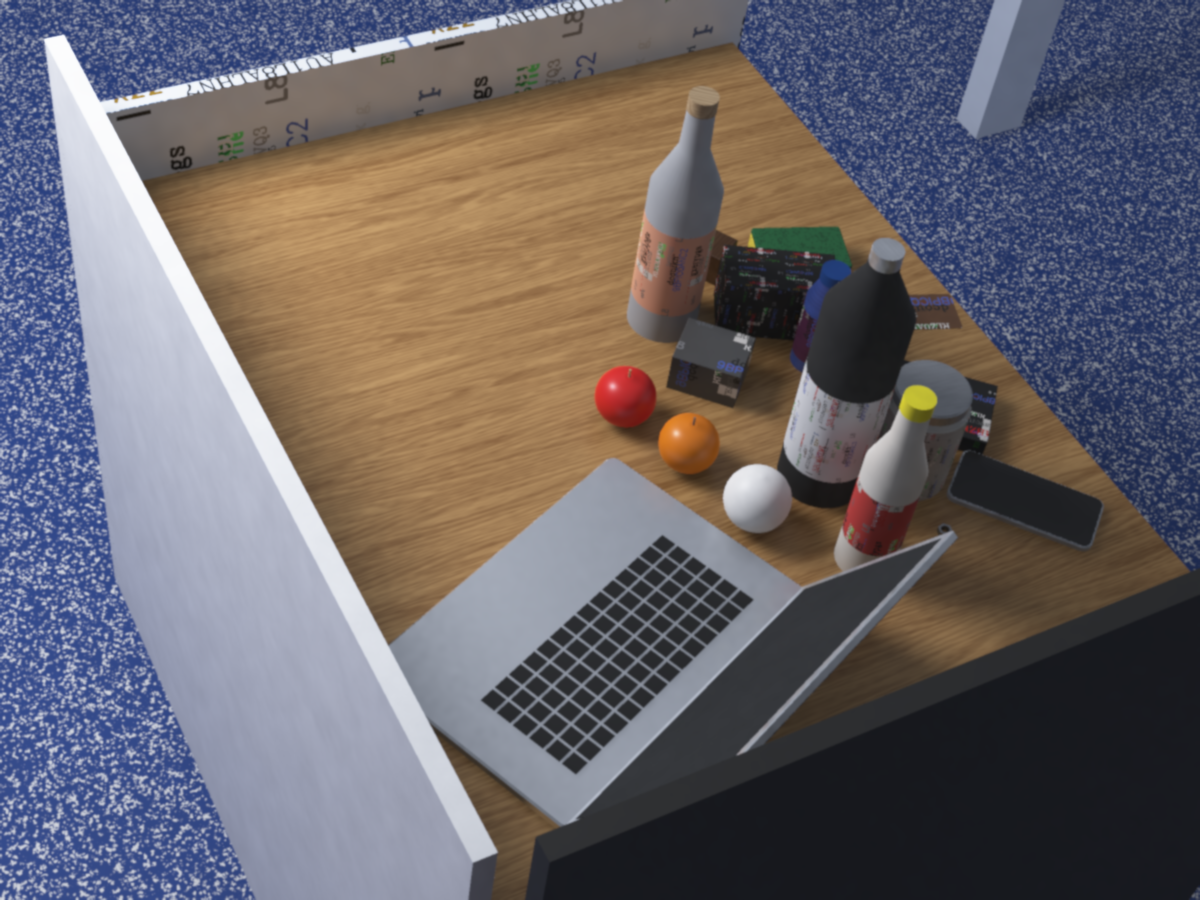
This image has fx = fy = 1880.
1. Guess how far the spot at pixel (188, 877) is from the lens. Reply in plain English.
The depth at the spot at pixel (188, 877) is 2.31m.
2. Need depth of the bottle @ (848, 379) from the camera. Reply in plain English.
The bottle @ (848, 379) sits 1.75m from the camera.
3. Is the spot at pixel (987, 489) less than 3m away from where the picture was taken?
yes
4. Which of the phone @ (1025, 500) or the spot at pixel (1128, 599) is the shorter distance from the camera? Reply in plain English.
Between the phone @ (1025, 500) and the spot at pixel (1128, 599), the one more in the foreground is the spot at pixel (1128, 599).
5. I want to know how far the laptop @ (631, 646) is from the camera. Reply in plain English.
The picture puts the laptop @ (631, 646) at a depth of 1.73m.
